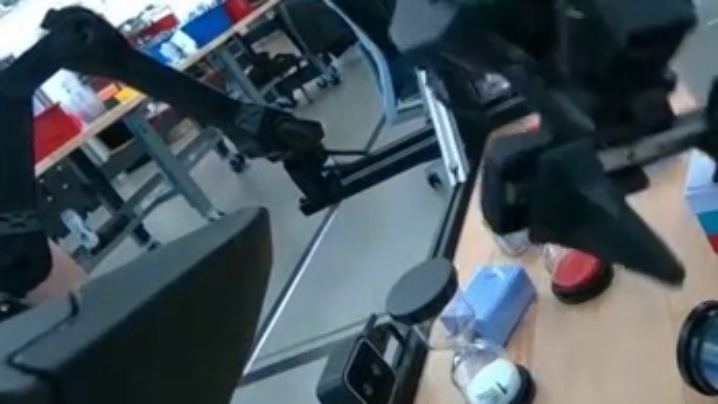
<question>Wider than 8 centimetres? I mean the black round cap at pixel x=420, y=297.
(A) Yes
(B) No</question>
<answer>B</answer>
